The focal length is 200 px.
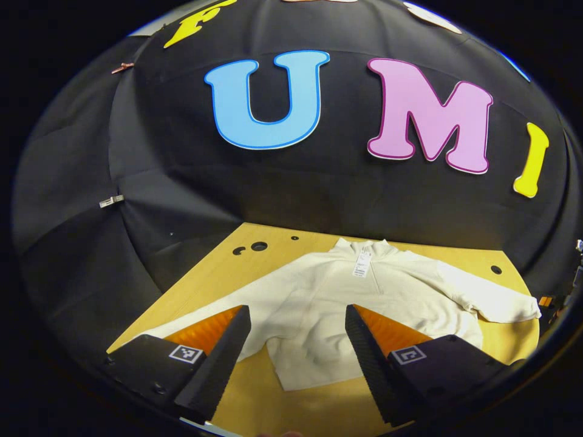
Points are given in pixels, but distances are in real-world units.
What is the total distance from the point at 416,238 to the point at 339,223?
0.259 metres

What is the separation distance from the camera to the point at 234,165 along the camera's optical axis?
1.807ft

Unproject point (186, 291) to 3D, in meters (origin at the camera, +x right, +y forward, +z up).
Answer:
(-0.271, 0.415, -0.207)

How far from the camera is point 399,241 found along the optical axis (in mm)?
556

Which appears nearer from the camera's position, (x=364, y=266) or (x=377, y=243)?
(x=364, y=266)

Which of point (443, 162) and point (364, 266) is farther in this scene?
point (364, 266)

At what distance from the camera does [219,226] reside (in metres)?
0.748

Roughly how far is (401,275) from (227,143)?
2.031ft

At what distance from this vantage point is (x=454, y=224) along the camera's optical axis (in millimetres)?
420

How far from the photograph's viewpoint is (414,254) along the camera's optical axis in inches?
18.98

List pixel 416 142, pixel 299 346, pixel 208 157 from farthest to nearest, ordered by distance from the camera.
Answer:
1. pixel 208 157
2. pixel 416 142
3. pixel 299 346

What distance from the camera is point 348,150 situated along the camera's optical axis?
42.2cm

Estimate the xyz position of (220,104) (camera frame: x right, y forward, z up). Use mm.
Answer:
(-196, 421, 353)

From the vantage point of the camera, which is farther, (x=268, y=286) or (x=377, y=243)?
(x=377, y=243)

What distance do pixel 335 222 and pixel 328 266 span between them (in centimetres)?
17.3

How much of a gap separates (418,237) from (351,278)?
287mm

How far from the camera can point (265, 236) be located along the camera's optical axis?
651 mm

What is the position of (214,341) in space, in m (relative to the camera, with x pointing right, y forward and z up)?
(-0.047, 0.086, -0.082)

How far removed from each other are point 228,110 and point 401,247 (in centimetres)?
67.8

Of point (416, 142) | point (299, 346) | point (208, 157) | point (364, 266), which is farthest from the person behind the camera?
point (208, 157)

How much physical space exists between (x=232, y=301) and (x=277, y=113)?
50.7 centimetres

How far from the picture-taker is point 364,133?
15.04 inches

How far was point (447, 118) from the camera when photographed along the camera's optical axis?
270mm
